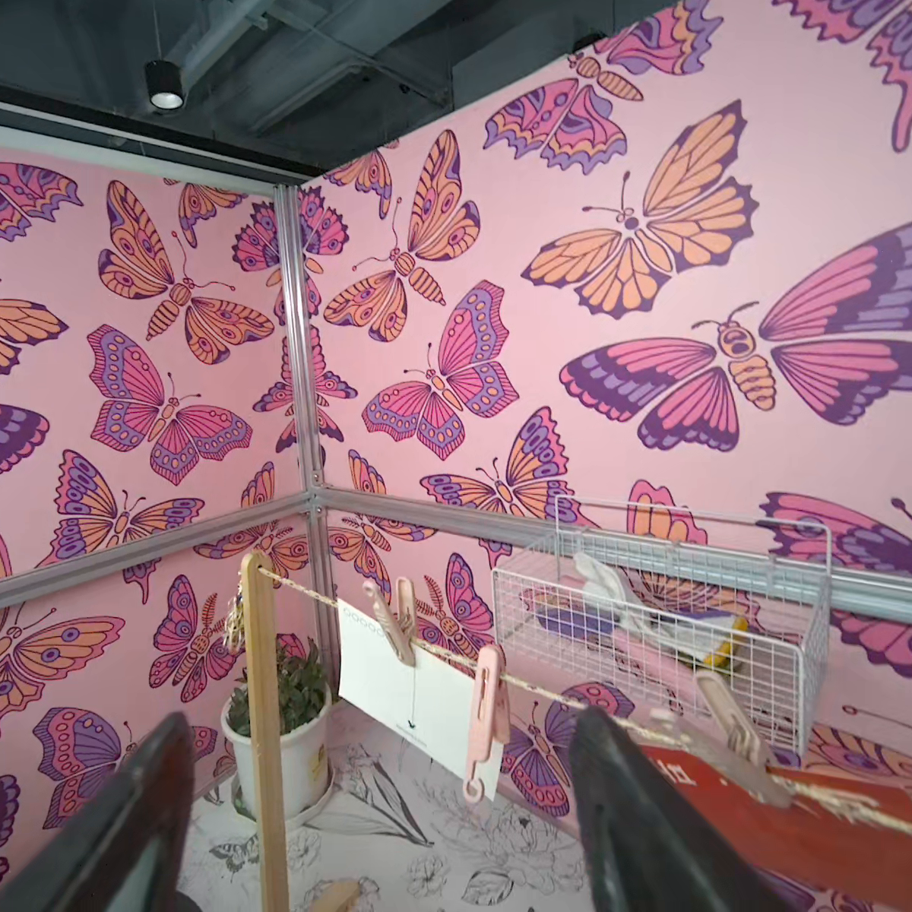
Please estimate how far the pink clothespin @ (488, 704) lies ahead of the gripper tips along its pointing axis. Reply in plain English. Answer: Along where the gripper points, the separation between its tips and the pink clothespin @ (488, 704) is 14.1 centimeters.
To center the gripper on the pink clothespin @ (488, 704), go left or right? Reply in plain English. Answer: For alignment with the pink clothespin @ (488, 704), the direction of travel is right.
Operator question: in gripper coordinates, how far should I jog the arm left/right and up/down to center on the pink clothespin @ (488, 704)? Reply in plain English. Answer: To line the gripper up with the pink clothespin @ (488, 704) in its own frame, it should move 6.0 centimeters to the right and 16.9 centimeters down.
